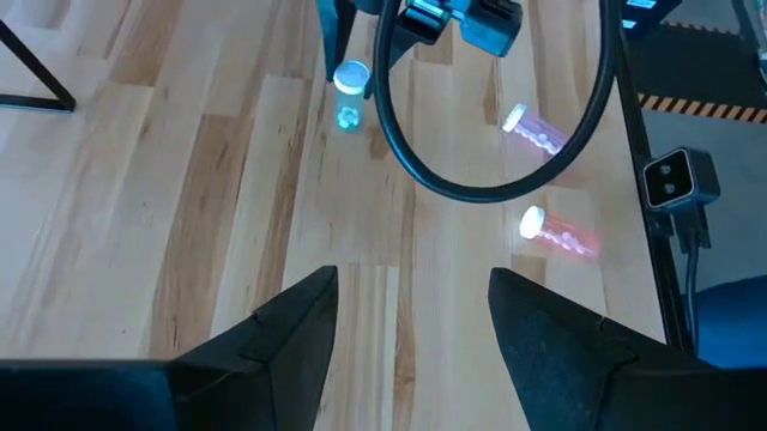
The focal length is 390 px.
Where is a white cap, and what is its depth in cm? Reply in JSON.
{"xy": [531, 225], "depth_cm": 32.8}
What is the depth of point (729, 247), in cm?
133.3
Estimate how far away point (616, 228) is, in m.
0.351
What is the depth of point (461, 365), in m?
0.292
